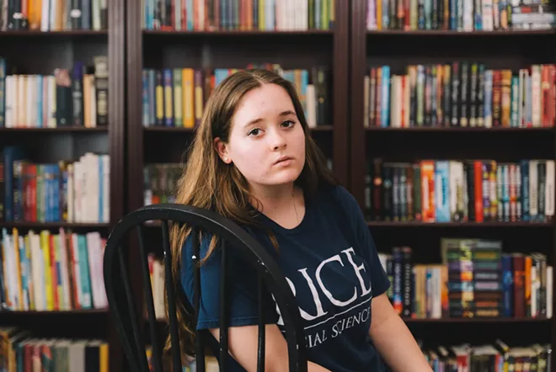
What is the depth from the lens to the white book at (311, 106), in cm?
254.3
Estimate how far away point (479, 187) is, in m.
2.55
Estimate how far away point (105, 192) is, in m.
2.53
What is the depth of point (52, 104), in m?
2.54
